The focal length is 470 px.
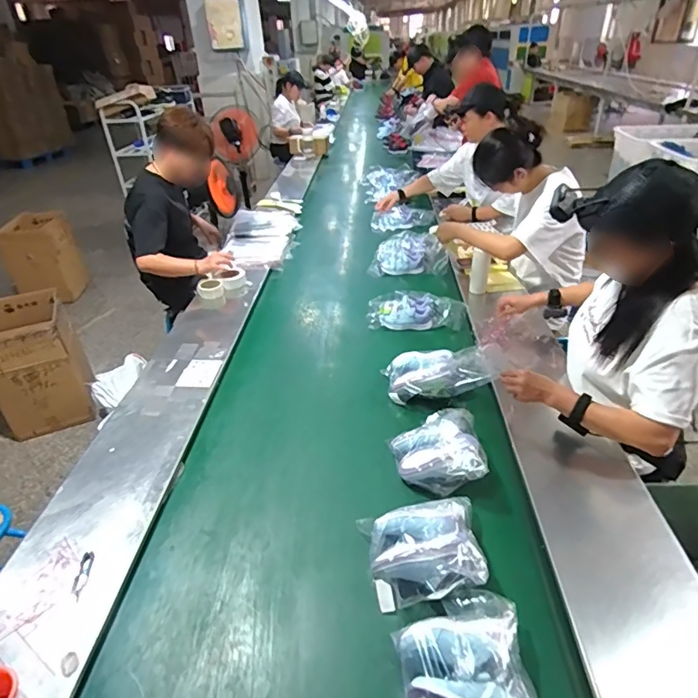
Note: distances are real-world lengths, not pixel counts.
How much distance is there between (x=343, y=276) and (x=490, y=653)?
1585mm

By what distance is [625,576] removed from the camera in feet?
2.905

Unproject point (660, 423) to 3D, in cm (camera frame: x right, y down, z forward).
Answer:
(64.0, 15.3, 97.1)

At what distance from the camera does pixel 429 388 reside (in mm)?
1242

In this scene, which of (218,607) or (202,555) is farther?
(202,555)

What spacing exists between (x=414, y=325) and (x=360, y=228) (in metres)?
1.251

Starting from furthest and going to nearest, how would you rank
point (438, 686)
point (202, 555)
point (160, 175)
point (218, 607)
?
point (160, 175), point (202, 555), point (218, 607), point (438, 686)

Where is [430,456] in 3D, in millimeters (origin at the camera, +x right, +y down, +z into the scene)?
(179, 237, 1038)

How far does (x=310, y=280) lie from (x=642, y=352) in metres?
1.329

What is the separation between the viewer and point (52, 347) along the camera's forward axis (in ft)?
6.688

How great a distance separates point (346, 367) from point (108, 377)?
137.2cm

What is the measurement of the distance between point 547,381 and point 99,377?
6.626 feet

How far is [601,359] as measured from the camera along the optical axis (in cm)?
110.2

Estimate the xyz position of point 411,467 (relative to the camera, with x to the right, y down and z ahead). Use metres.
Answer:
(0.137, 0.262, 1.044)

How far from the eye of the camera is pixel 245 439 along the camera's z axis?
1.216 metres

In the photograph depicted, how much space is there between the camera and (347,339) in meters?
1.634

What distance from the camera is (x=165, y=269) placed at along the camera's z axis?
189.0cm

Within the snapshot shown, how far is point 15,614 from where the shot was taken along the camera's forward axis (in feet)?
2.712

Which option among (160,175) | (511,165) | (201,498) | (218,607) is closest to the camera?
(218,607)

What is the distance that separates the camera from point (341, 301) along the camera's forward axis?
1860mm

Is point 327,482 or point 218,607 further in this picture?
point 327,482

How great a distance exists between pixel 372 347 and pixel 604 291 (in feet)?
2.292

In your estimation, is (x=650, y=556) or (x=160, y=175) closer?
(x=650, y=556)
